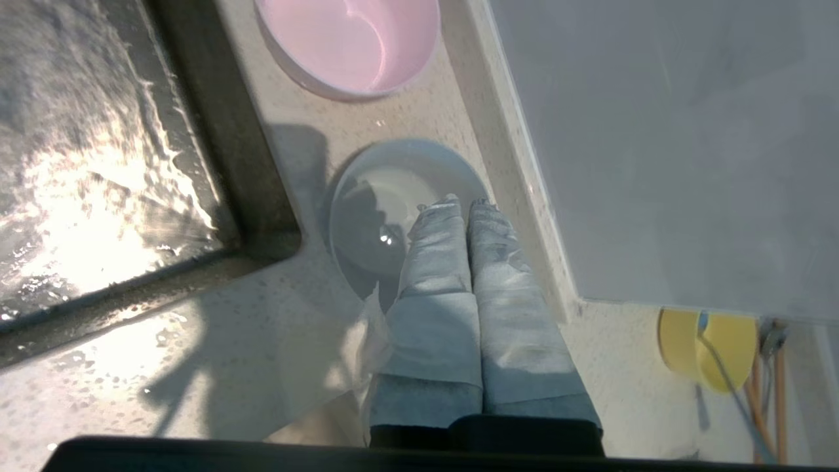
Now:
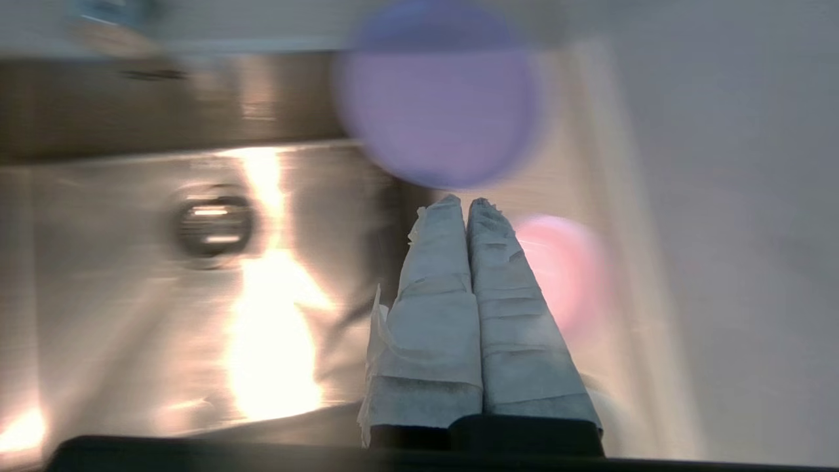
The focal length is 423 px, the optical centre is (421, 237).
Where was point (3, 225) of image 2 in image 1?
out of view
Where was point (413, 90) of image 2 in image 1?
out of view
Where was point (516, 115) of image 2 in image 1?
out of view
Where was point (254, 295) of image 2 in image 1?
out of view
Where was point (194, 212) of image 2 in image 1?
out of view
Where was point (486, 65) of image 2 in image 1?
out of view
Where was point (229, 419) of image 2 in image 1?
out of view
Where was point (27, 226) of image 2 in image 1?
out of view
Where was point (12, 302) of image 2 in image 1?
out of view
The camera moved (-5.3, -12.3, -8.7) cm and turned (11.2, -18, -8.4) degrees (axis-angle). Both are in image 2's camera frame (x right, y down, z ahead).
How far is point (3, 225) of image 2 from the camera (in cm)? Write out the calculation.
Match in image 1: out of view, so can't triangulate
Estimated depth: about 55.3 cm
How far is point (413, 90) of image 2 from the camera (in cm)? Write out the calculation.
Match in image 1: out of view, so can't triangulate
Estimated depth: about 44.3 cm
